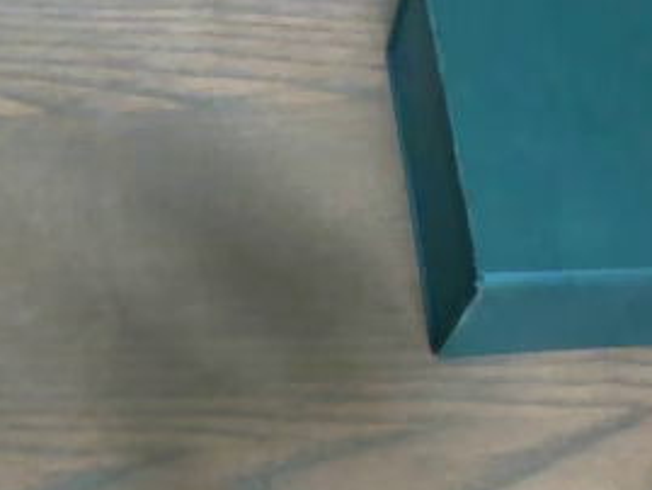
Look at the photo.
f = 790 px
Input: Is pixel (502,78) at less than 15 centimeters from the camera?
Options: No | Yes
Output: No
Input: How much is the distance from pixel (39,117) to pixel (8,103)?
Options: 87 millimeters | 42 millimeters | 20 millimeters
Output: 20 millimeters
